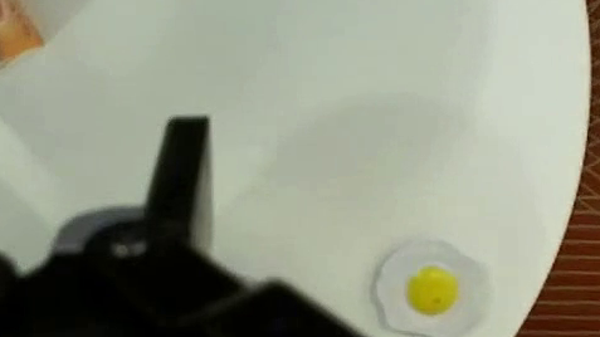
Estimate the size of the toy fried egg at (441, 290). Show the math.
True size ≈ 7.0 cm
Edge pixels: (378, 275), (485, 302)
Apparent size = √((485 - 378)² + (302 - 275)²) = 110 px
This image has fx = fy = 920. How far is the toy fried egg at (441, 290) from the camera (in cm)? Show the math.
Distance = focal length × true size / apparent size = 920 × 7.0 / 110 = 58.5 cm
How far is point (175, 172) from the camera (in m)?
0.135
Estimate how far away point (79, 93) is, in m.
0.558
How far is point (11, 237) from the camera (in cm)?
56.2
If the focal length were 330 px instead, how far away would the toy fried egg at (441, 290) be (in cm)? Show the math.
Distance = focal length × true size / apparent size = 330 × 7.0 / 110 = 21.0 cm
